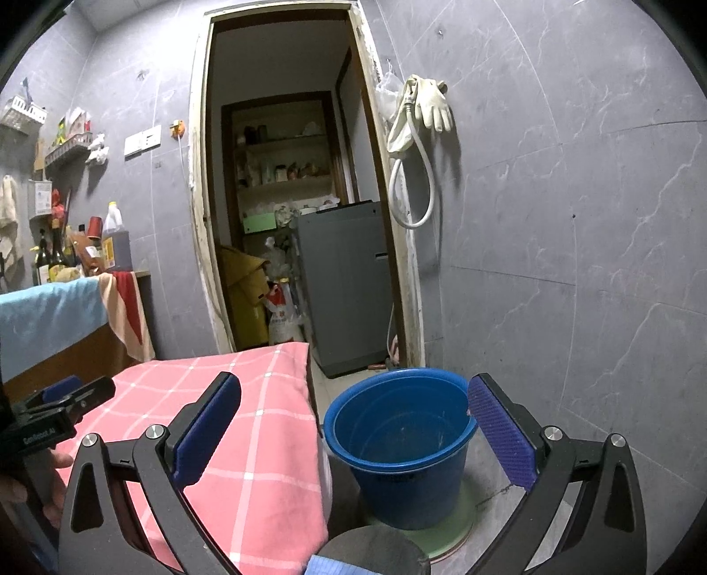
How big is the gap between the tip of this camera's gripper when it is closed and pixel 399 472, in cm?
27.0

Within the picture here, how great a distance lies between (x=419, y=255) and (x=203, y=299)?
2.613 feet

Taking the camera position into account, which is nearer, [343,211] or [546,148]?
[546,148]

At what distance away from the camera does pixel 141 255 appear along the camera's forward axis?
75.2 centimetres

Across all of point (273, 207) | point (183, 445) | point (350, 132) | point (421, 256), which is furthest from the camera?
point (273, 207)

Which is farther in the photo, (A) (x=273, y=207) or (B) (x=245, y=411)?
(A) (x=273, y=207)

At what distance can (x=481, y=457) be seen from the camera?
23.29 inches

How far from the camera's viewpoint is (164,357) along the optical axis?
2.694 ft

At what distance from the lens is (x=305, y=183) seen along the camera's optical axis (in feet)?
6.83

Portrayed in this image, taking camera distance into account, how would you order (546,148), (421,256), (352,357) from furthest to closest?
(352,357) > (421,256) > (546,148)

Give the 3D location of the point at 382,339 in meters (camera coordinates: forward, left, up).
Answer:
(1.427, -0.171, -0.238)

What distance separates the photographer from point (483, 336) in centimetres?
78.9

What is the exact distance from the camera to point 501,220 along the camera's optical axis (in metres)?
0.62

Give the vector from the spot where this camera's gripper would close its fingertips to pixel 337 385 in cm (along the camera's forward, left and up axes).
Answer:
(121.8, 7.0, -43.1)

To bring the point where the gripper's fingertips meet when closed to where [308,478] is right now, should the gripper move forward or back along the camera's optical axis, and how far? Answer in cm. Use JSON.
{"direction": "forward", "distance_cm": 12.0}

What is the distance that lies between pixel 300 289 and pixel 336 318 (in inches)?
12.50

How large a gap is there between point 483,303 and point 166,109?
4.416 ft

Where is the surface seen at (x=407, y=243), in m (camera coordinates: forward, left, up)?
(0.979, -0.210, 0.189)

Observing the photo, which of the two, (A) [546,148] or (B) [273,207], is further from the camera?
(B) [273,207]

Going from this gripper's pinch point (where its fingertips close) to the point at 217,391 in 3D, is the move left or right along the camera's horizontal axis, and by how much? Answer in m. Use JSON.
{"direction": "left", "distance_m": 0.051}

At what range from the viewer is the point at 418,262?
0.99 m

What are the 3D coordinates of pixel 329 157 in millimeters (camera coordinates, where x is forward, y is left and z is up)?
(2050, 174, 1135)

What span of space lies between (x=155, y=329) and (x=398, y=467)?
0.93 meters

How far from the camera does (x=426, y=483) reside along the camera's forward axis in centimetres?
32.9

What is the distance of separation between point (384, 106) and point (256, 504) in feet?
3.60

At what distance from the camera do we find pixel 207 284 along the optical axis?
84.7 centimetres

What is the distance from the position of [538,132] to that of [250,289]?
1.76 metres
